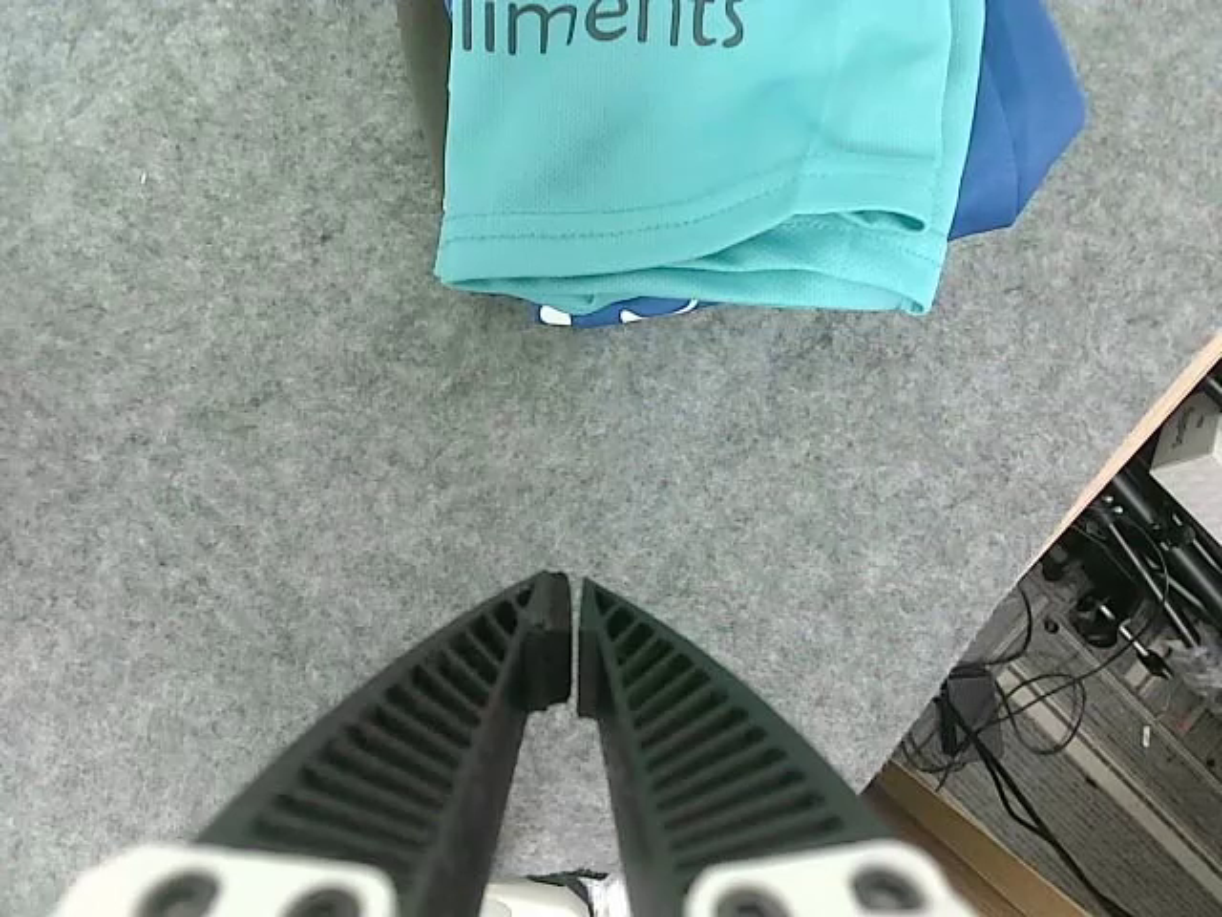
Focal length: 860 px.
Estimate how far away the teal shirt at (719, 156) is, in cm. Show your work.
True size ≈ 13.3 cm
Edge pixels: (447, 156), (963, 156)
Apparent size = 963 − 447 = 516 px
Distance = focal length × true size ÷ apparent size = 860 × 13.3 ÷ 516 = 22.2 cm
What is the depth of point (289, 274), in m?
0.268
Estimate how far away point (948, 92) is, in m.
0.210
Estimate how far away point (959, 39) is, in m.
0.208
